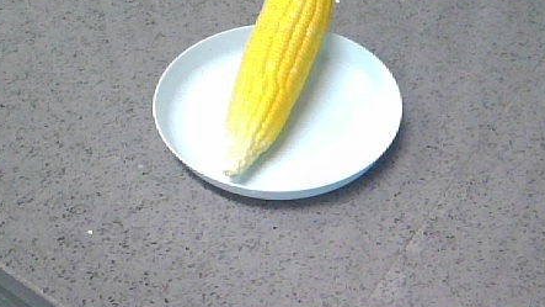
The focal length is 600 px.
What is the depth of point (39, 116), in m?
0.46
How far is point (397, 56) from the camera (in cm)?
52.5
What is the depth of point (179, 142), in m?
0.44
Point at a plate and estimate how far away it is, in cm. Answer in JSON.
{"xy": [346, 116], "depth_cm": 47.1}
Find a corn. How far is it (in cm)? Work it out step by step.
Position in the image: (281, 52)
Edges: (241, 63), (301, 88)
Apparent size = sqrt((301 - 241)^2 + (88 - 63)^2) = 65 px
True size: about 4.6 cm
Depth = focal length * true size / apparent size = 600 * 4.6 / 65 = 42.5 cm
